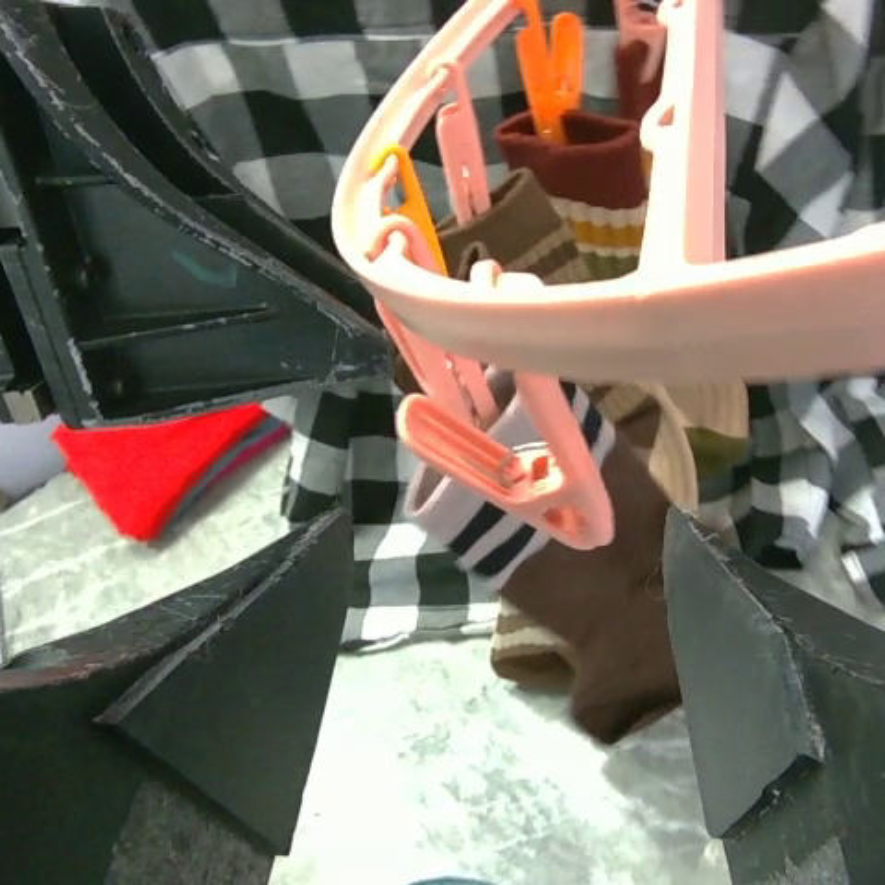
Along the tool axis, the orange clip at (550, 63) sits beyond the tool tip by 9 inches.
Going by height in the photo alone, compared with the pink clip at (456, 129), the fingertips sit lower.
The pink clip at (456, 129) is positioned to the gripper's left.
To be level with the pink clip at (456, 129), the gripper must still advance 7 inches.
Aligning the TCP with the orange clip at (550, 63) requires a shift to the right.
